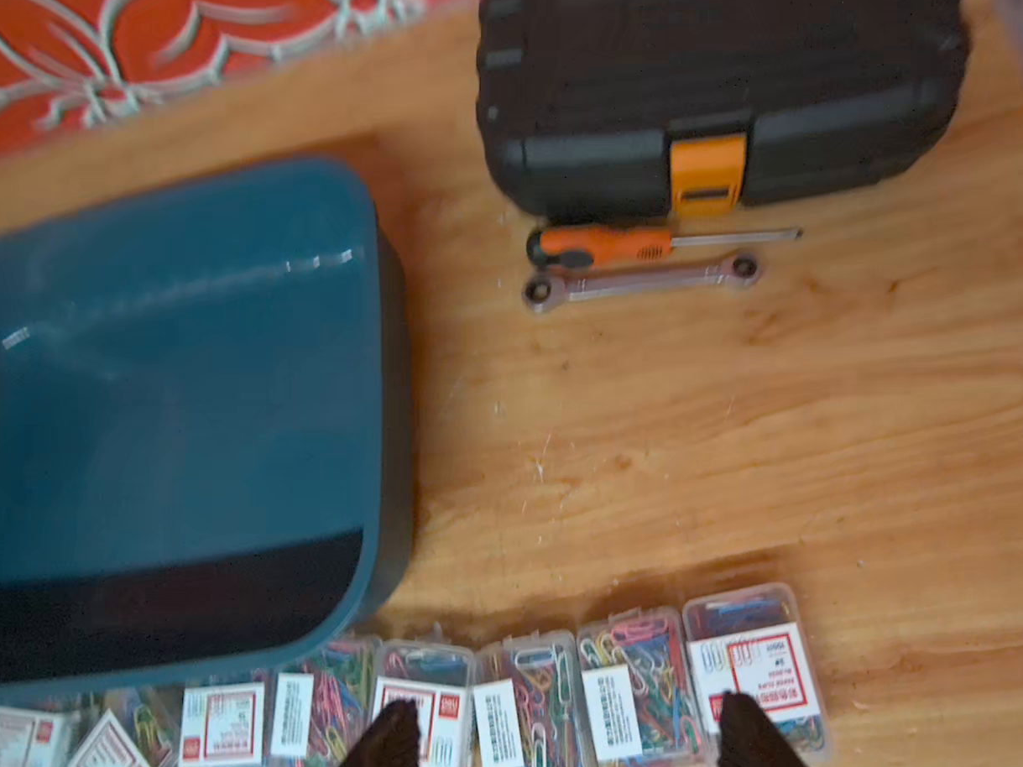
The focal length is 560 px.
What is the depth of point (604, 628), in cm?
27.0
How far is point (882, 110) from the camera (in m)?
0.264
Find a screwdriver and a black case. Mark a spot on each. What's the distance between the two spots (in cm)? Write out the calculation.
Screwdriver: at (655, 242), depth ~ 32.3 cm
Black case: at (715, 63), depth ~ 28.1 cm
Difference in the image plane ~ 7.6 cm
Depth difference = 32.3 - 28.1 = 4.2 cm
Straight-line distance = sqrt(difference in the image plane**2 + depth difference**2) = sqrt(7.6**2 + 4.2**2) = 8.7 cm
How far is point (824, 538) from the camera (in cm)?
28.2
